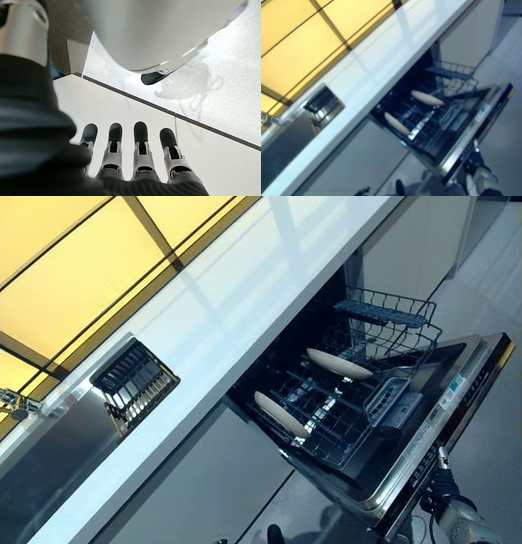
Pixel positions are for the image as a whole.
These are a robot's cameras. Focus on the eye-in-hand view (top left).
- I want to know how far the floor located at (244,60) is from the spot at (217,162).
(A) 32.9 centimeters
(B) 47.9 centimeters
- (A) 32.9 centimeters
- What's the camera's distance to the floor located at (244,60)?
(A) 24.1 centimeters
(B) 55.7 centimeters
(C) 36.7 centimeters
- (B) 55.7 centimeters
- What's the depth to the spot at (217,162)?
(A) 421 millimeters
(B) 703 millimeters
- (A) 421 millimeters
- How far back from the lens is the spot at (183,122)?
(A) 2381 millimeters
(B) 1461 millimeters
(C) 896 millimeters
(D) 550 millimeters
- (D) 550 millimeters
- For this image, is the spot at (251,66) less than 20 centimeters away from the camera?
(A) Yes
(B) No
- (B) No
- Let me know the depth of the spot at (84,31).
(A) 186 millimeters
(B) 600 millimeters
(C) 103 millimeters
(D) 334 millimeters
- (B) 600 millimeters
